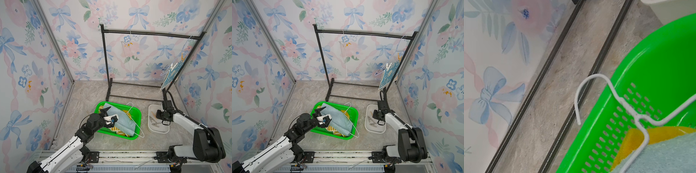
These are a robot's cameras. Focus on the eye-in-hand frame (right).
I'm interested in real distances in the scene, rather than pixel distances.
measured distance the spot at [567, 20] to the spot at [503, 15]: 0.173 m
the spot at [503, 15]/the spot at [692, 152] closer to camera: the spot at [692, 152]
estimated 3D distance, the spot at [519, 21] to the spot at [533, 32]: 0.047 m
